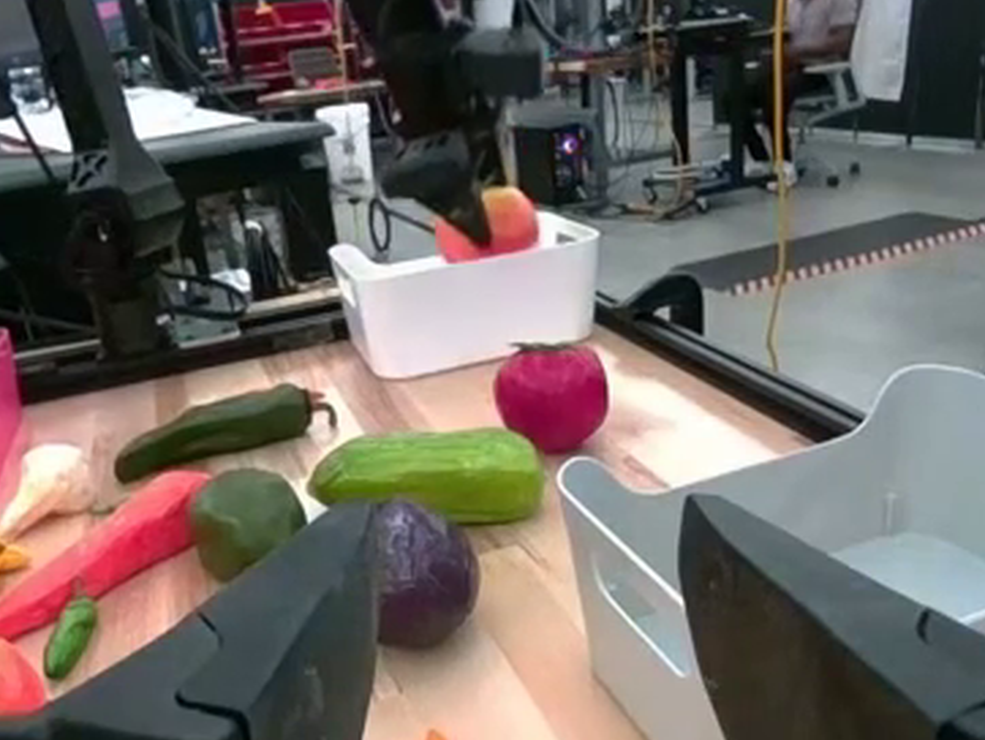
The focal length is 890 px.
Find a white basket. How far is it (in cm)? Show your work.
Location: (439, 316)
Opposite edges: (348, 315), (595, 276)
Size in pixels = sqrt((595 - 348)^2 + (315 - 276)^2) = 250 px
Real size: about 19.1 cm
Depth = focal length * real size / size in pixels = 890 * 19.1 / 250 = 68.0 cm
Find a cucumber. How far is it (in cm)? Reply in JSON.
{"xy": [469, 474], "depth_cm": 44.0}
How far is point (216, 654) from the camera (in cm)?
6.7
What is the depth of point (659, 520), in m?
0.36
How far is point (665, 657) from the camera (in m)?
0.27
